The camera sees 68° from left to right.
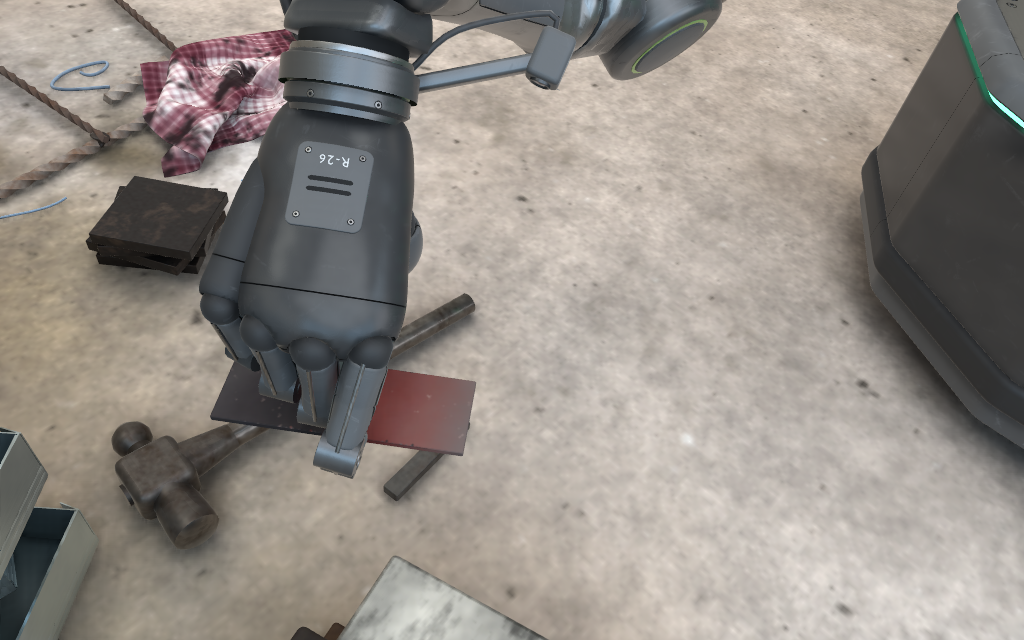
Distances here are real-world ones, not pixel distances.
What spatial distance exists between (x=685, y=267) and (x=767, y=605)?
340 millimetres

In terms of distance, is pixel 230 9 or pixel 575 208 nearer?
pixel 575 208

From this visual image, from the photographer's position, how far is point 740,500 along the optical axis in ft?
1.913

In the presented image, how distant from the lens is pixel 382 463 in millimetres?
567

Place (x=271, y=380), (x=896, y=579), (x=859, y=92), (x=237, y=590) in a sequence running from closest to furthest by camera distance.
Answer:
1. (x=271, y=380)
2. (x=237, y=590)
3. (x=896, y=579)
4. (x=859, y=92)

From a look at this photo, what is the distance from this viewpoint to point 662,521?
0.563m

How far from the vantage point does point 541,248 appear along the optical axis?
0.750 m

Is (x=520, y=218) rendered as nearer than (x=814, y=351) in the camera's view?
No

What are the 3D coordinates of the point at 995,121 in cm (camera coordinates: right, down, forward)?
(35.9, -14.7, 55.9)

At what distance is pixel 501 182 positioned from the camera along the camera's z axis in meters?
0.813

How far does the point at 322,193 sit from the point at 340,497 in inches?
11.09

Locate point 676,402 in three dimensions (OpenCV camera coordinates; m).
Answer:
(0.140, 0.070, 0.640)

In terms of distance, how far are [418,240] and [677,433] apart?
33.2cm

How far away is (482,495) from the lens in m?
0.559

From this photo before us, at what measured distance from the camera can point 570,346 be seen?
66.8 centimetres

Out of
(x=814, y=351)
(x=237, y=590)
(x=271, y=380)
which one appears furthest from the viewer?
(x=814, y=351)

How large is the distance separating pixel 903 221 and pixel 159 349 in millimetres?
640

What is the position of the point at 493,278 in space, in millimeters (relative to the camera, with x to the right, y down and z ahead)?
(-18, -39, 713)

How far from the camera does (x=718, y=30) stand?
3.667ft

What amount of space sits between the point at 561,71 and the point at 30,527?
438mm

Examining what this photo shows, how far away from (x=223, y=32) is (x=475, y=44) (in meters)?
0.319

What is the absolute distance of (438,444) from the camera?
1.347ft
